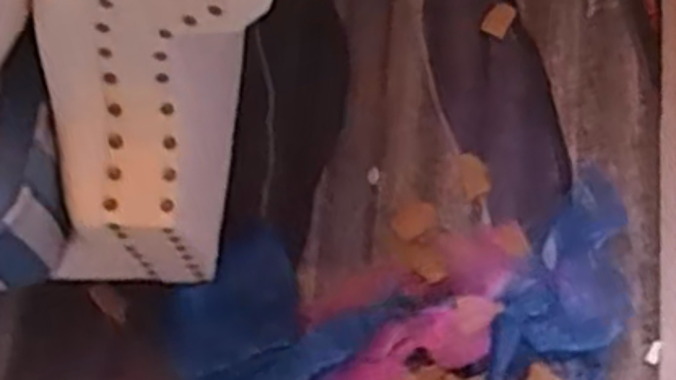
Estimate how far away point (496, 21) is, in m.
1.487
